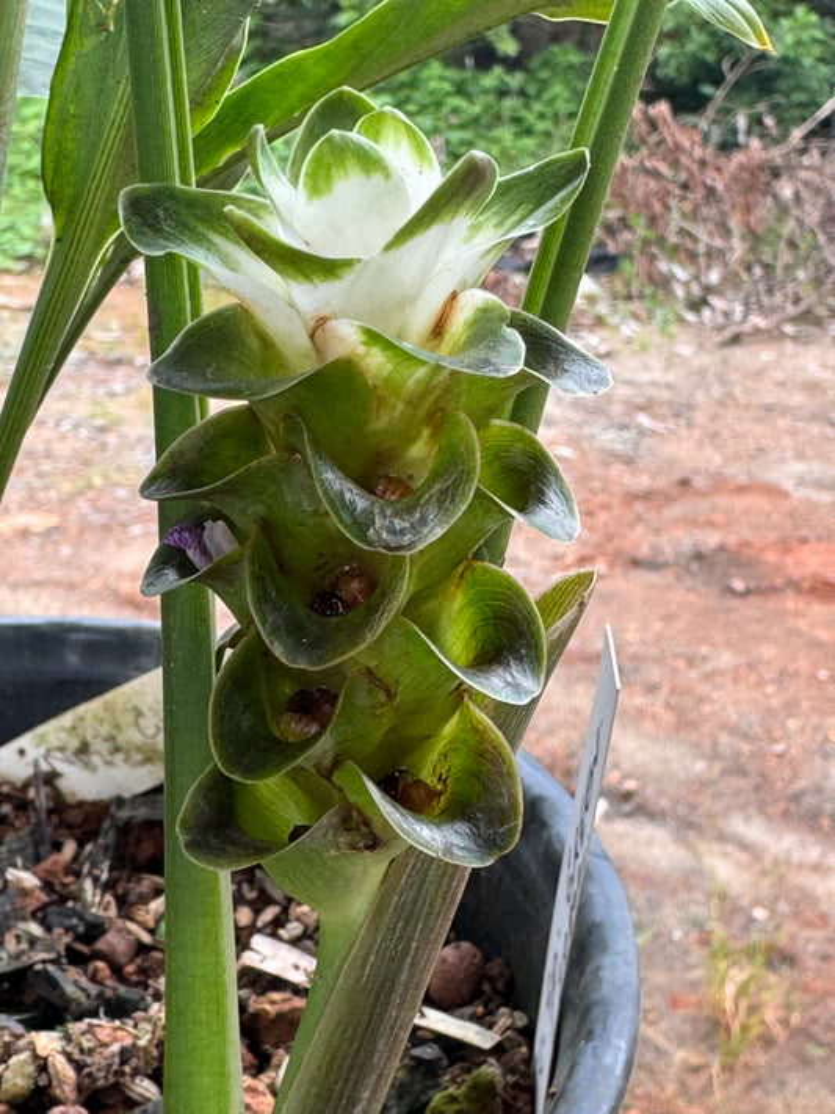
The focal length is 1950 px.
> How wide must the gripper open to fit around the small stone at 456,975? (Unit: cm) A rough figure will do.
1 centimetre
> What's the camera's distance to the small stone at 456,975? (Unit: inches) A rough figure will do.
19 inches
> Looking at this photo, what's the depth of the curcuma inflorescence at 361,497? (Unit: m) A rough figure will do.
0.30 metres
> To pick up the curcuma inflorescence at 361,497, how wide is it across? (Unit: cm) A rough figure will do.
7 centimetres
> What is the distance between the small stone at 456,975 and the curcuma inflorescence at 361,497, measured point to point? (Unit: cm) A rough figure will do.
21 centimetres
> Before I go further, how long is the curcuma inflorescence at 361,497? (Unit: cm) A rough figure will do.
13 centimetres
